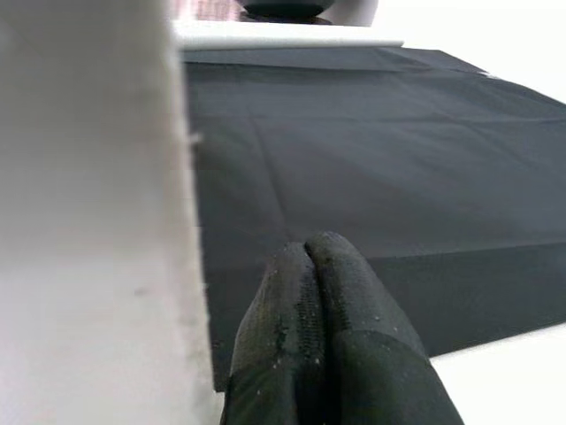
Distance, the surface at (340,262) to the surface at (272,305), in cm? 2.0 cm
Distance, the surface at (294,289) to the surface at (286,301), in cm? 0.4 cm
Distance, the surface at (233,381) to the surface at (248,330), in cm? 0.9 cm
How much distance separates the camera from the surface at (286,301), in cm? 6.5 cm
